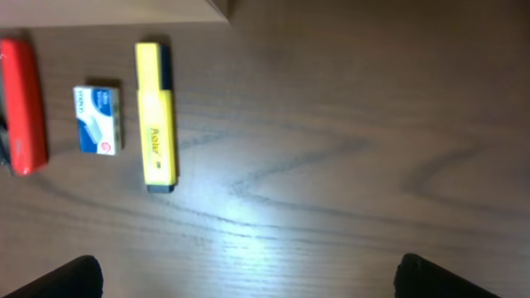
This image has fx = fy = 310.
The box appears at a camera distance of 0.229m.
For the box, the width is 0.032m.
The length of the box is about 0.051m.
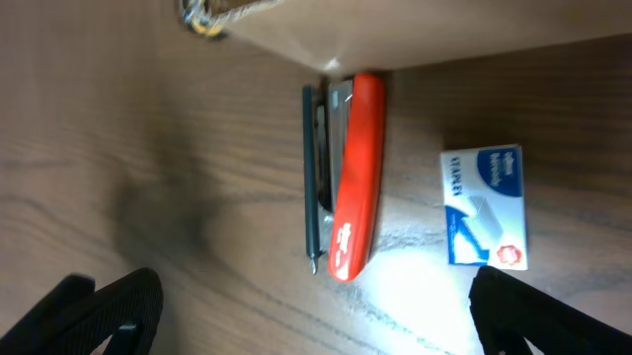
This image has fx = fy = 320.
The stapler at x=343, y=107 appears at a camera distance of 0.155m.
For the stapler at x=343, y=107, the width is 0.038m.
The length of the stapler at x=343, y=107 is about 0.099m.
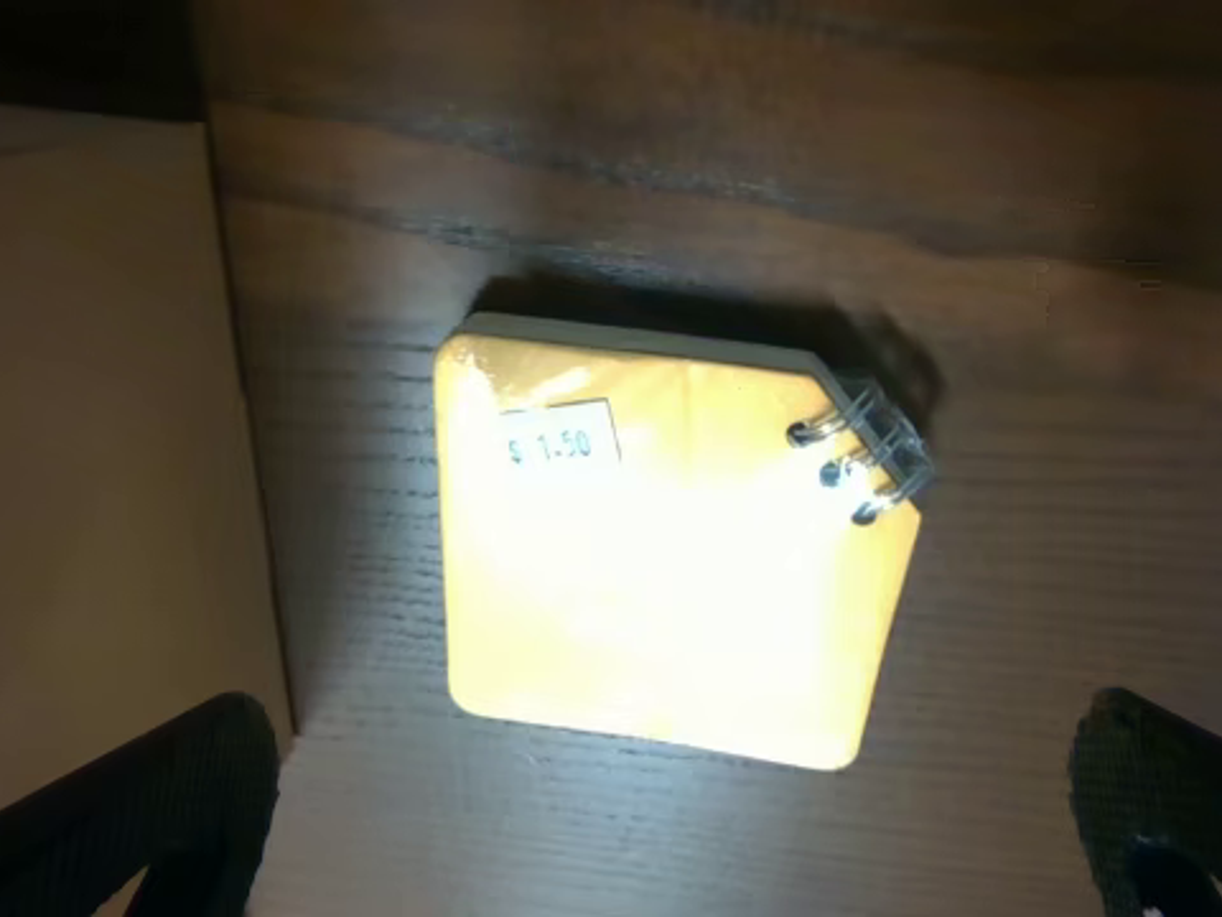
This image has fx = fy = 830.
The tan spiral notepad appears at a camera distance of 0.139m.
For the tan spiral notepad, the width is 0.079m.
